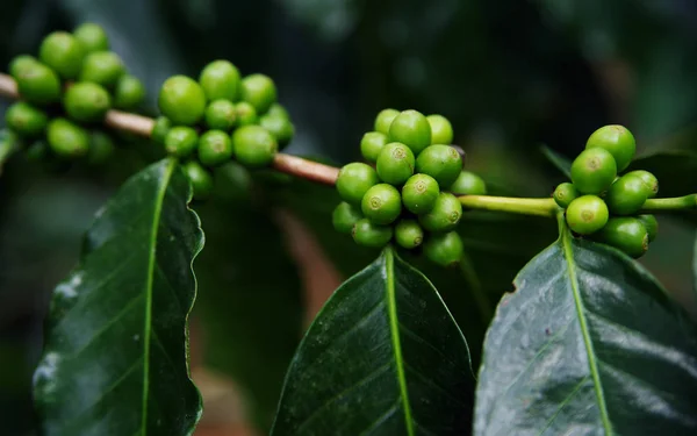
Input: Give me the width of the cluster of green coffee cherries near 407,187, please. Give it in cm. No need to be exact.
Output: 4cm
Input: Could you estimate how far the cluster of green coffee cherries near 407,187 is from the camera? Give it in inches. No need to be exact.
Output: 10in
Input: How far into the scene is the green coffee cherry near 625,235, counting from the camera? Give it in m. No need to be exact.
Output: 0.25m
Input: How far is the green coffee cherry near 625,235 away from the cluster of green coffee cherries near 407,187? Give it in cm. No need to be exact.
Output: 6cm
